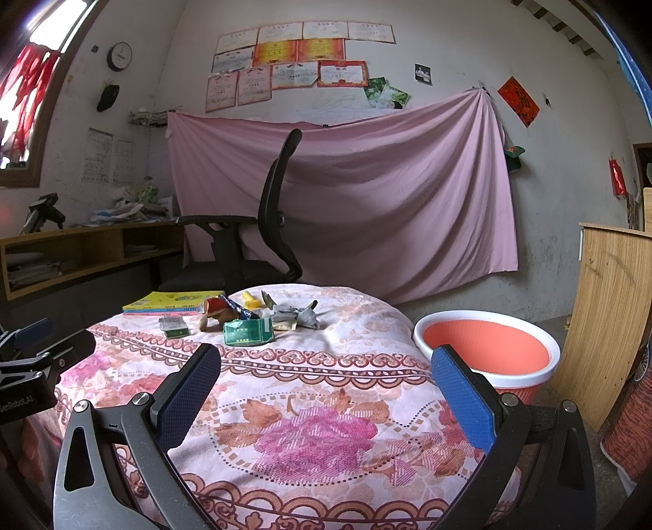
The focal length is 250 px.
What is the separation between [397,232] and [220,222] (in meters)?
0.872

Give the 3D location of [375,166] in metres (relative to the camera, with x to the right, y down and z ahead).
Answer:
(0.260, -0.522, 1.148)

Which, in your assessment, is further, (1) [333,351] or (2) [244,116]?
(2) [244,116]

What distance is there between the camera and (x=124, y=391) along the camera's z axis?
0.563 ft

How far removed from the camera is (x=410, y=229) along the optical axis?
1.198 meters

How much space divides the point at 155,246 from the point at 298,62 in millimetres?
1281

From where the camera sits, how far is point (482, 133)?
1.065m

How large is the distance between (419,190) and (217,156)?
1039 mm

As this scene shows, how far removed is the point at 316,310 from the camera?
0.436m

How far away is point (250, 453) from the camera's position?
0.128 metres

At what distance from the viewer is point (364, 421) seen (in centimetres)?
16.5

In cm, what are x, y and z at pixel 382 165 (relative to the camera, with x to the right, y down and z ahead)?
(29.8, -52.9, 114.8)

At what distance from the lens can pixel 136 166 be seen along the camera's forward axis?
1072 mm

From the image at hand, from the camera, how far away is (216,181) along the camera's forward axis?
1.128m

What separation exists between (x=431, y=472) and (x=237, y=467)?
4.74 inches

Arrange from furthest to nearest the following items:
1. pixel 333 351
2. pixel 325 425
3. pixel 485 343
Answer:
pixel 485 343
pixel 333 351
pixel 325 425

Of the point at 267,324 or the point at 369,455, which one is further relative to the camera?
the point at 267,324

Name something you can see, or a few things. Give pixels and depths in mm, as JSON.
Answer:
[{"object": "basin", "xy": [485, 346], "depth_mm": 442}]
